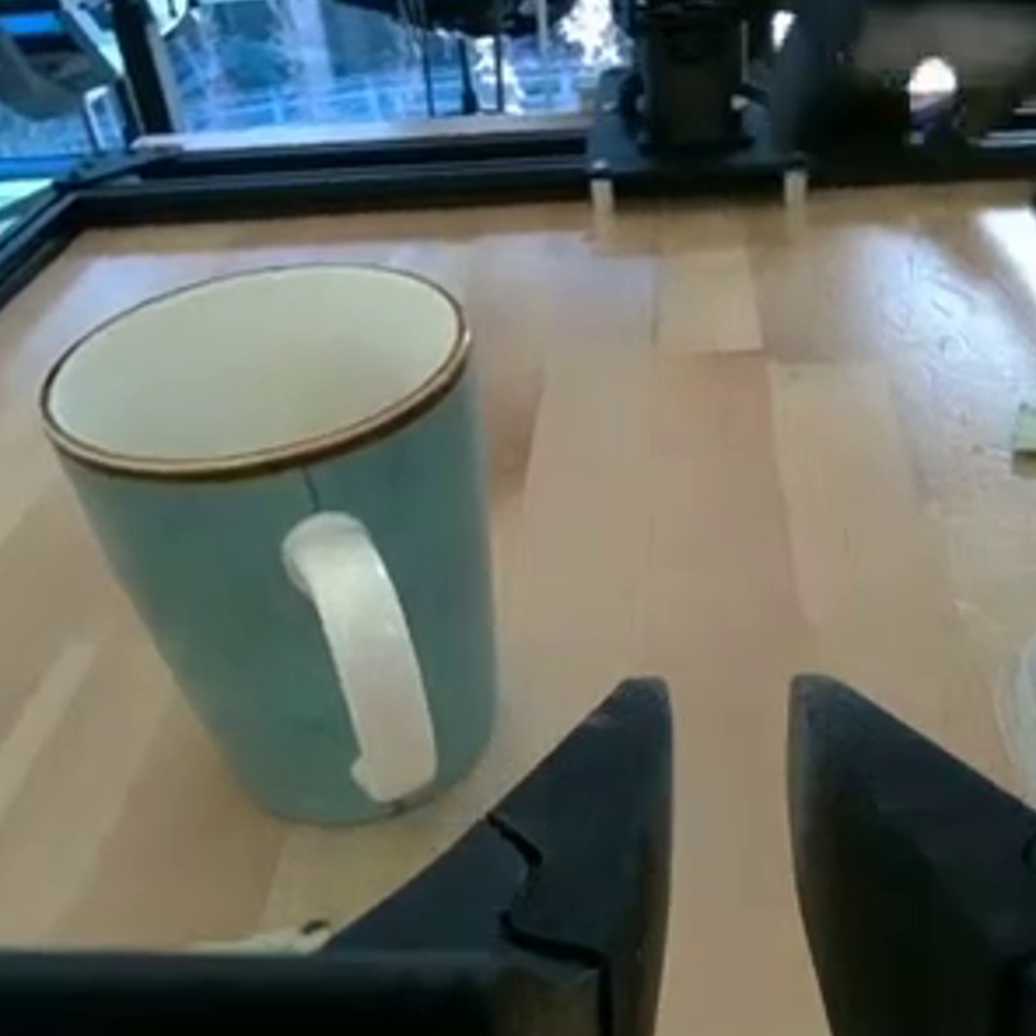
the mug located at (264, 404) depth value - 25.8 cm
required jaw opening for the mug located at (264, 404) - 8.1 cm
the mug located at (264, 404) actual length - 14.0 cm
